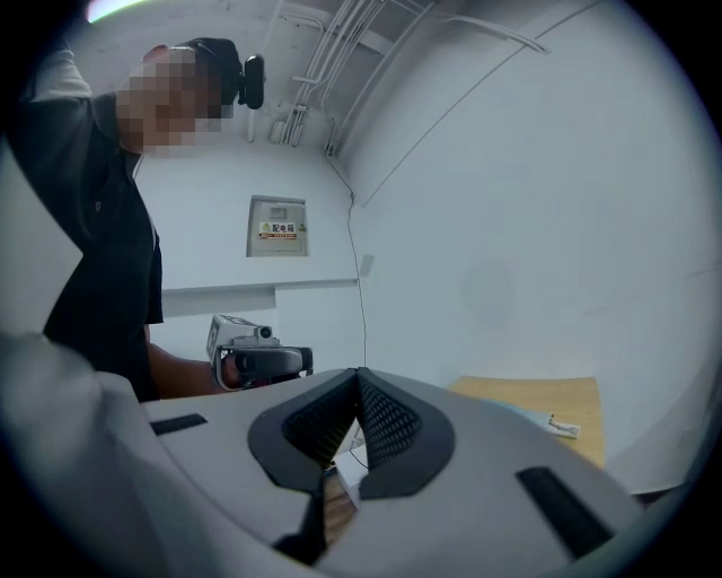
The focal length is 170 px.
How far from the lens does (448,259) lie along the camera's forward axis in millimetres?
826

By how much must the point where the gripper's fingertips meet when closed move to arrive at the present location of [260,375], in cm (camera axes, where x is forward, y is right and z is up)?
(7.2, -11.9, -5.7)

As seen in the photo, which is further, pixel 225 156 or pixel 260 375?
pixel 225 156

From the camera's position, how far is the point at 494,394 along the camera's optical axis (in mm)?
487

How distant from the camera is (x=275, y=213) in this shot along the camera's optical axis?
1273 millimetres

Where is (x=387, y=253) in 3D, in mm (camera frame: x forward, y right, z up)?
(1230, 187, 243)

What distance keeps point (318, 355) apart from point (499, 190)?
1.433m

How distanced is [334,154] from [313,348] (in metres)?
2.061

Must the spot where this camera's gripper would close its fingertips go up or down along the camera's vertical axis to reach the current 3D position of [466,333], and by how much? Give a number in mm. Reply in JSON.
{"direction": "down", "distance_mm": 179}

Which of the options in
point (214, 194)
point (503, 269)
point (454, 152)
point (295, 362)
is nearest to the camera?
point (295, 362)

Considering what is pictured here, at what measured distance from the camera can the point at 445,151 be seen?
749 millimetres

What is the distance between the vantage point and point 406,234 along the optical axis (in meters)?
1.059

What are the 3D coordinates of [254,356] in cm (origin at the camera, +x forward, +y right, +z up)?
(17.9, -13.1, -8.5)

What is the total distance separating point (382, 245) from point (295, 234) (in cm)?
72.2

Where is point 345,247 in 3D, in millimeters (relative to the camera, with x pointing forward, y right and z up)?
(1445, -141, 335)

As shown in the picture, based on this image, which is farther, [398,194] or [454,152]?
[398,194]

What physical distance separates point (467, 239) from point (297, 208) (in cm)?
134.5

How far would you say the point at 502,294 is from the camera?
0.600 metres

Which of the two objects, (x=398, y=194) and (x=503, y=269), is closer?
(x=503, y=269)

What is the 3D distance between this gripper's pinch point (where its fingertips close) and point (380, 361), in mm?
1366

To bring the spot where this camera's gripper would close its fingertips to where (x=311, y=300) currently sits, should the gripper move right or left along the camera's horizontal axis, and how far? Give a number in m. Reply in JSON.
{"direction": "left", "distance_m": 0.372}

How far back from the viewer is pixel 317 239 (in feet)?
4.436

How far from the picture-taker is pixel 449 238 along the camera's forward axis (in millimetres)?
810

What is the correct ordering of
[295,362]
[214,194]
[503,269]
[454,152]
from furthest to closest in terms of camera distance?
[214,194], [454,152], [503,269], [295,362]

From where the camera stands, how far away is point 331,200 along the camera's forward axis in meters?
1.516

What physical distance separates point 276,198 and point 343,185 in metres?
0.706

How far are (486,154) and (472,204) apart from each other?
0.262 metres
